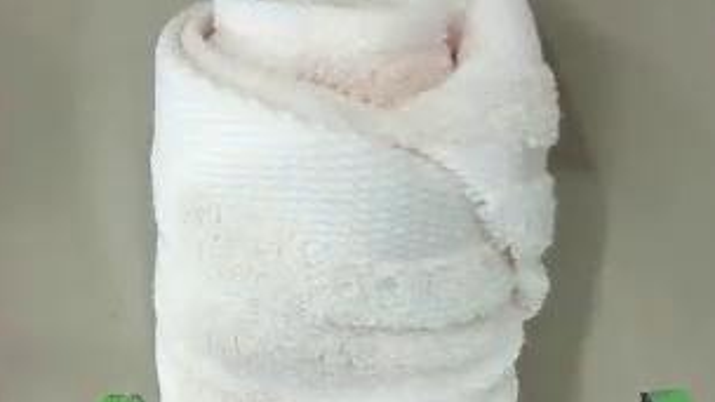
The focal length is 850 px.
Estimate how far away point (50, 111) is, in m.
0.223
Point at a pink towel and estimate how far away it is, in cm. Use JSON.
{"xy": [351, 374], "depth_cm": 14.4}
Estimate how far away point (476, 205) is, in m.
0.136
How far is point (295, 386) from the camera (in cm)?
14.6
